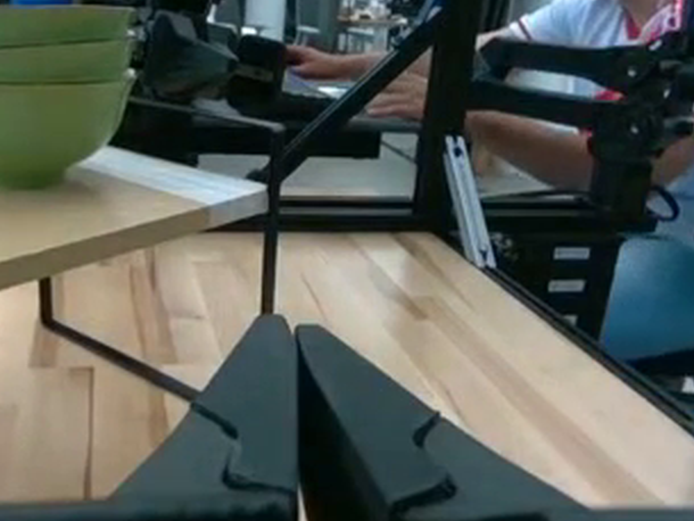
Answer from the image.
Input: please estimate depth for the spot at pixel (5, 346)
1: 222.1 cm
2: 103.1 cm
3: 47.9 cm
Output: 3
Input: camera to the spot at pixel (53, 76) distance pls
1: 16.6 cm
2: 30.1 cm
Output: 2
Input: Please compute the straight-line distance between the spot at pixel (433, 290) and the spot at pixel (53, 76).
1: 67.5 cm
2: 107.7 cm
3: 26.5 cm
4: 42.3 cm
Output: 4
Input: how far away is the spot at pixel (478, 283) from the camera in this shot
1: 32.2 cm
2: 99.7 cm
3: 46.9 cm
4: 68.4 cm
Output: 4
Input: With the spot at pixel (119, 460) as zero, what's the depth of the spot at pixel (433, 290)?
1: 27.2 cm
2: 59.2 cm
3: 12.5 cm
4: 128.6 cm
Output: 1
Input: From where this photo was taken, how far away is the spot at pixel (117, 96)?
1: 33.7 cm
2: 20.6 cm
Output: 1
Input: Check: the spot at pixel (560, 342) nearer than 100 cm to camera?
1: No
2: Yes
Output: 2
